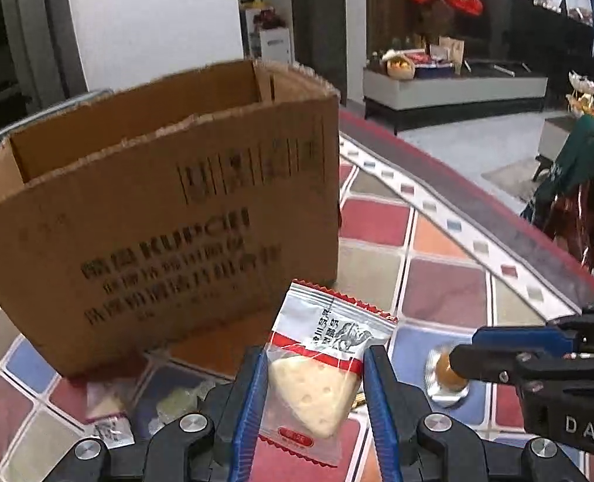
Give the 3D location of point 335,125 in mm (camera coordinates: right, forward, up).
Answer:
(21, 194, 65)

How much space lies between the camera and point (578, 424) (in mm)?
72

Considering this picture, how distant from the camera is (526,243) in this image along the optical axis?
299 mm

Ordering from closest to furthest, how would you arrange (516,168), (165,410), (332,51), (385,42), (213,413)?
(213,413), (165,410), (516,168), (385,42), (332,51)

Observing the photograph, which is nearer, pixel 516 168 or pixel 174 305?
pixel 174 305

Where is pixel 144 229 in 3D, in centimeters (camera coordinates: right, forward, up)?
(-8.1, 18.1, 0.7)

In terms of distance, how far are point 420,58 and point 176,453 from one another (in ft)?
8.224

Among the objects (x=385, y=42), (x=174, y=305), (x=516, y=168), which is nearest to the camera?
(x=174, y=305)

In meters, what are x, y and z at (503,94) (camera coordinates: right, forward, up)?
(1.673, 2.440, 1.243)

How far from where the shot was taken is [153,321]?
0.729ft

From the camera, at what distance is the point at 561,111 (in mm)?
2857

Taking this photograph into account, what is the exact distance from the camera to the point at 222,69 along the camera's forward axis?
0.279 metres

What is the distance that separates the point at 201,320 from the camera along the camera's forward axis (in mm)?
241

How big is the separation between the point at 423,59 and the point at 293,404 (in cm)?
247.8

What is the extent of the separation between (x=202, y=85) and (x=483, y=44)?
3067mm

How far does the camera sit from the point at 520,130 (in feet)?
7.784

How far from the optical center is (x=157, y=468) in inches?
2.38

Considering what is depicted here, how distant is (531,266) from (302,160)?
231 mm

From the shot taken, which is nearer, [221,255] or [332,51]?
[221,255]

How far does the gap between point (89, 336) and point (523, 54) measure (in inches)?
148.41

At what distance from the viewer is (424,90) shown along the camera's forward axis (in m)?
2.120

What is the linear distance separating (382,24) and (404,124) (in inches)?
29.42

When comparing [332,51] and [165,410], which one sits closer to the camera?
[165,410]
